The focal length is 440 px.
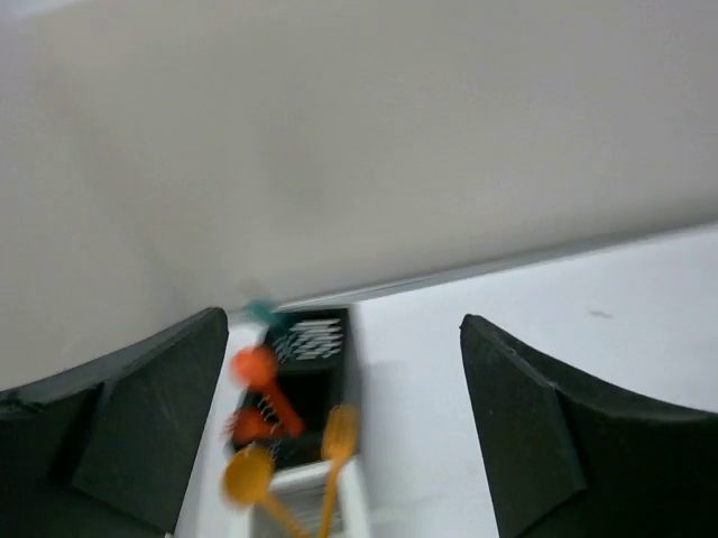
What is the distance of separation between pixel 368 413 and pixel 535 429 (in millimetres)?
480

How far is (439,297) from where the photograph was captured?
2.329ft

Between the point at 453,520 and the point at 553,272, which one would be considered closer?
the point at 453,520

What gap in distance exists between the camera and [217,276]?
2.444 ft

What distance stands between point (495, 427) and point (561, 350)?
533 millimetres

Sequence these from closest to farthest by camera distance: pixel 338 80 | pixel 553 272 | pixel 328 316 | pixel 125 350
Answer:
pixel 125 350
pixel 328 316
pixel 338 80
pixel 553 272

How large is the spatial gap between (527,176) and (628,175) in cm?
18.1

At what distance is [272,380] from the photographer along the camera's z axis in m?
0.44

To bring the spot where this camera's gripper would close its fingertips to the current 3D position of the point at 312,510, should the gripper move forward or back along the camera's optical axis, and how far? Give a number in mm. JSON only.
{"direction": "forward", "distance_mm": 208}

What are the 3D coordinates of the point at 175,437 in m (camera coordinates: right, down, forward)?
(-0.048, 0.043, 0.113)

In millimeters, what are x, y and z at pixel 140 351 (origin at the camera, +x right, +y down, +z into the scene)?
(-53, 19, 106)

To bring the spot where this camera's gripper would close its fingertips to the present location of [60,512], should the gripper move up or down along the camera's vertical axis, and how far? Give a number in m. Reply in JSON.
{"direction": "down", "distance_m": 0.024}

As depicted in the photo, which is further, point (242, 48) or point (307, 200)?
point (307, 200)

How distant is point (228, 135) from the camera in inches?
23.78

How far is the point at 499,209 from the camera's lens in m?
0.74

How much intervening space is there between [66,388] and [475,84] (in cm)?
63.5

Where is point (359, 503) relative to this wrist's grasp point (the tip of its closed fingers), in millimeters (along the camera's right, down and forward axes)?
(6, 156, 178)

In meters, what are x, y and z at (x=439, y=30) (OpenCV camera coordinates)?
(0.103, -0.311, 0.560)

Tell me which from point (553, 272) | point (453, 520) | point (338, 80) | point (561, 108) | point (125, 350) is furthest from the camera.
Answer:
point (553, 272)

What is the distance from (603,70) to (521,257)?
1.023ft

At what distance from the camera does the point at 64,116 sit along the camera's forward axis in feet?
1.77

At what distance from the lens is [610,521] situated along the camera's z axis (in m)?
0.07

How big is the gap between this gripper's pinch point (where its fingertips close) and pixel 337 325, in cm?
37.5

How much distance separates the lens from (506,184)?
2.332 ft

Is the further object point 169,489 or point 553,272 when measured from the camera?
point 553,272

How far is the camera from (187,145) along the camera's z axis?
60.6 cm

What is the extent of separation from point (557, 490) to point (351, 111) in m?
0.59
